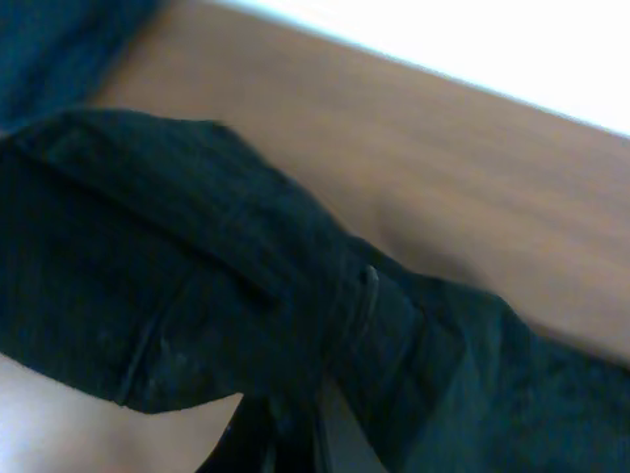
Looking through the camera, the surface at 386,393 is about 32.9 cm away.
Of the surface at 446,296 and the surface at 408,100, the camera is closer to the surface at 446,296.
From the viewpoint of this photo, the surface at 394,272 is 35.8 cm away.
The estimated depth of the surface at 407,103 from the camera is 41.3 cm.
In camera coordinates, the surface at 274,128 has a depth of 41.1 cm.
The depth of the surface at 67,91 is 41.9 cm.
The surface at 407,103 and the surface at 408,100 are 0.3 cm apart.
